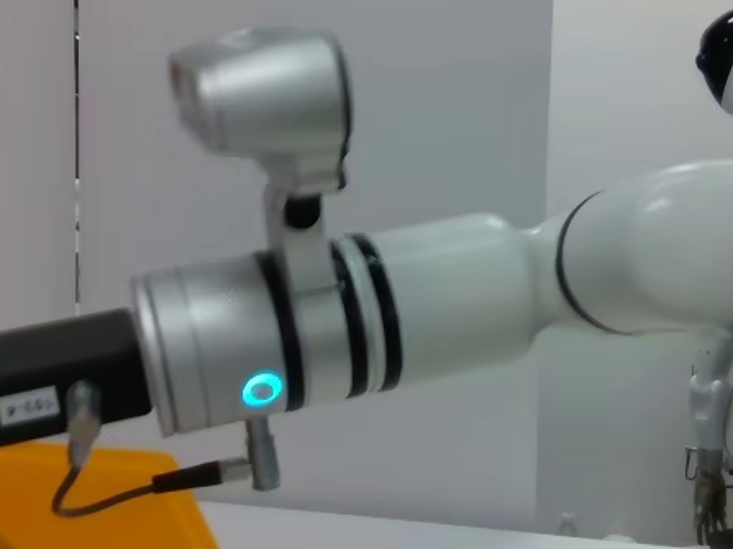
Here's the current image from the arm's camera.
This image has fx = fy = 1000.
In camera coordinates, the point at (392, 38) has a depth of 82.4 cm.
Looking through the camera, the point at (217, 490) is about 86.0 cm away.
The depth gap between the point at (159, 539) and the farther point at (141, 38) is 35.7 cm.
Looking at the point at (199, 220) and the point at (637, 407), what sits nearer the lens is the point at (199, 220).
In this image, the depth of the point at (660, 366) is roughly 261.8 cm.
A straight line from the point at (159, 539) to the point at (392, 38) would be 47.4 cm long.
